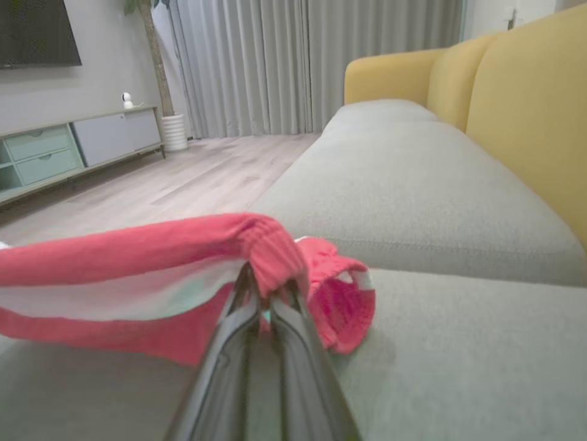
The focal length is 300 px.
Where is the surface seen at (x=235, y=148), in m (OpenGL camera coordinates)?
(-0.608, 0.739, -3.136)

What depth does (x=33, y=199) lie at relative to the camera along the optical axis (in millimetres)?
2035

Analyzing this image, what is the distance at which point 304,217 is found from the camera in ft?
1.75

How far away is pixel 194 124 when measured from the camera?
12.868ft

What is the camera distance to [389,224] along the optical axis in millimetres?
491

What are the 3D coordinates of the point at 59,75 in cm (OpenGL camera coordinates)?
(-179.3, 112.5, -219.0)

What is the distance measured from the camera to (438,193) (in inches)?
21.71

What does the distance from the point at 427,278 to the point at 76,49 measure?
2.98 meters

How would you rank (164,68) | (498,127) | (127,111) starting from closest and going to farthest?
(498,127) < (127,111) < (164,68)

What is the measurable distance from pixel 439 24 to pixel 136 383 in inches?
143.84

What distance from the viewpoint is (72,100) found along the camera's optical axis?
230.2 cm

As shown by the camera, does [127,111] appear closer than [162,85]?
Yes

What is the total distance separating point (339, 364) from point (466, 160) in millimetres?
675

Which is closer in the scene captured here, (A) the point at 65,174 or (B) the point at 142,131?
(A) the point at 65,174

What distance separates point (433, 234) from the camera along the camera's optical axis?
46.4cm

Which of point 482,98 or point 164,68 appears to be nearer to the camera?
point 482,98

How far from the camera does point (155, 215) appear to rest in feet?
5.07

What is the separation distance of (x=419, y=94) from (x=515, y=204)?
215.7cm

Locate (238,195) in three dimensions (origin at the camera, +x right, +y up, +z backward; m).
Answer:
(-0.324, 0.148, -1.770)

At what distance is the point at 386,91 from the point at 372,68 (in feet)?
0.68

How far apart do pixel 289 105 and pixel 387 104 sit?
1.75m

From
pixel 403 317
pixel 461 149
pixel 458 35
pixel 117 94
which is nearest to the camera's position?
pixel 403 317

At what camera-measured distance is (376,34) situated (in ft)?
10.18
